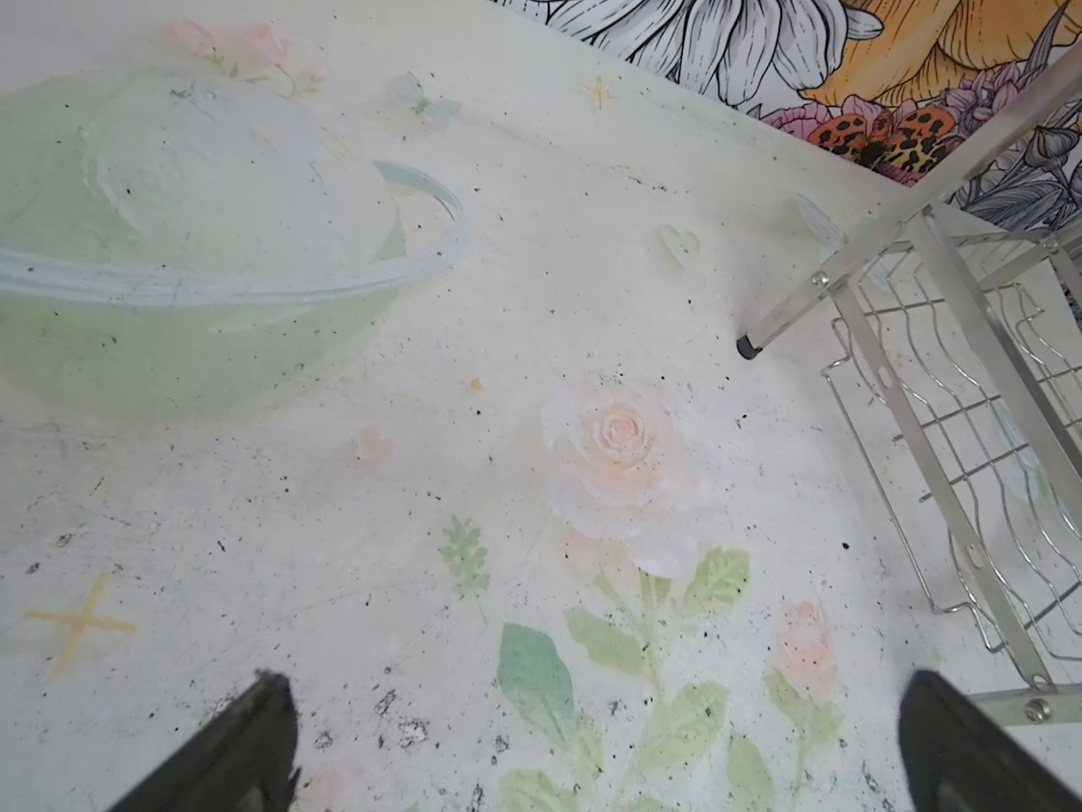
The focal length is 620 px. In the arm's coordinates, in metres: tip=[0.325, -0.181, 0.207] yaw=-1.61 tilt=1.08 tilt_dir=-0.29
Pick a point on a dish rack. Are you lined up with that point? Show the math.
Dish rack: at (838, 280)
Going straight down, the gripper lands at: (388, 751)
Error right in the picture ≈ 0.199 m
Error up in the picture ≈ 0.218 m
Picture right, in the arm's axes = (cos(yaw), sin(yaw)) = (cos(-1.61), sin(-1.61)) = (-0.039, -0.999)
Picture up, in the arm's axes = (-sin(yaw), cos(yaw)) = (0.999, -0.039)
Move = error right × picture right + error up × picture up = 0.199 × (-0.039, -0.999) + 0.218 × (0.999, -0.039) = (0.210, -0.207) m
Goal = tip + move = (0.325, -0.181) + (0.210, -0.207) = (0.535, -0.388) m
Length of the move = √(0.210² + (-0.207)²) = 0.295 m
Lined up (within 0.02 m)? 0.295 ≥ 0.02, so no
